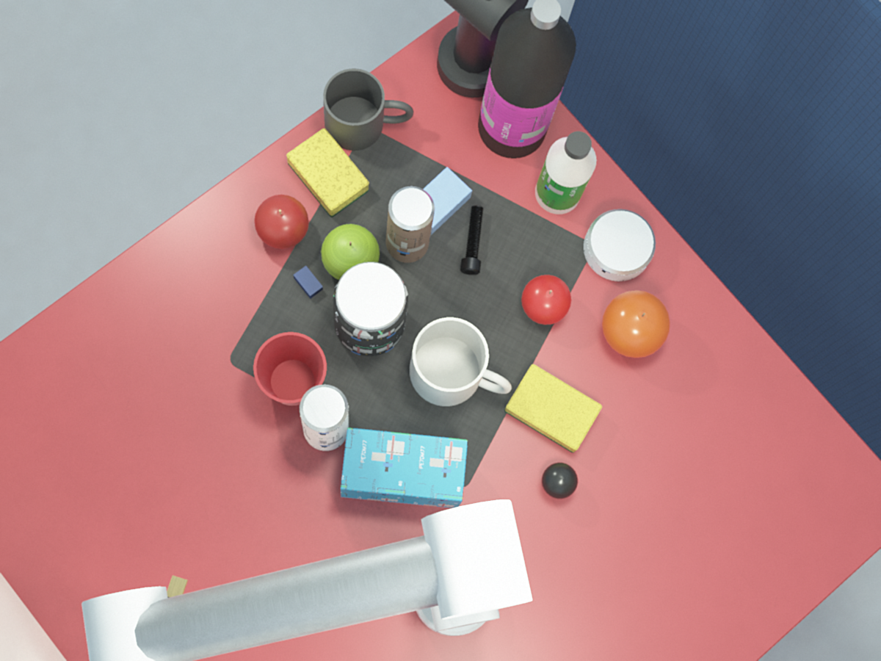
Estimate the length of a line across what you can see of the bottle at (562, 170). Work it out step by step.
Actual size ≈ 5.5 cm
Edge pixels: (545, 162), (588, 182)
Size in the image = √((588 - 545)² + (182 - 162)²) = 47 px
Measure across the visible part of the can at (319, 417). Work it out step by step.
Actual size ≈ 5.2 cm
Edge pixels: (301, 419), (348, 416)
Size in the image = √((348 - 301)² + (419 - 416)²) = 47 px
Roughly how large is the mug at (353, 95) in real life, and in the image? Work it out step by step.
Actual size ≈ 9.1 cm
Edge pixels: (338, 73), (380, 135)
Size in the image = √((380 - 338)² + (135 - 73)²) = 75 px
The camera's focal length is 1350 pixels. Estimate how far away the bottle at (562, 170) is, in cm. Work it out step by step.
Depth = focal length × actual size / size in the image = 1350 × 5.5 / 47 = 158.0 cm
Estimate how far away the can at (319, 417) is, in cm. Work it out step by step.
Depth = focal length × actual size / size in the image = 1350 × 5.2 / 47 = 149.4 cm
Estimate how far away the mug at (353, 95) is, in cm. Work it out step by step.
Depth = focal length × actual size / size in the image = 1350 × 9.1 / 75 = 163.8 cm
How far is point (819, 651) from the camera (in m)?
2.281
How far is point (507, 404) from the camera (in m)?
1.604
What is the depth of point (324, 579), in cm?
106.0
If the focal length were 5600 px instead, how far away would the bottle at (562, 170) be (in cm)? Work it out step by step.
Depth = focal length × actual size / size in the image = 5600 × 5.5 / 47 = 655.3 cm
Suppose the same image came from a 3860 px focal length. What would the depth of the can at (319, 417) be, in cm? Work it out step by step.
Depth = focal length × actual size / size in the image = 3860 × 5.2 / 47 = 427.1 cm
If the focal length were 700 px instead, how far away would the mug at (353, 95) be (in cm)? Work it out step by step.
Depth = focal length × actual size / size in the image = 700 × 9.1 / 75 = 84.9 cm
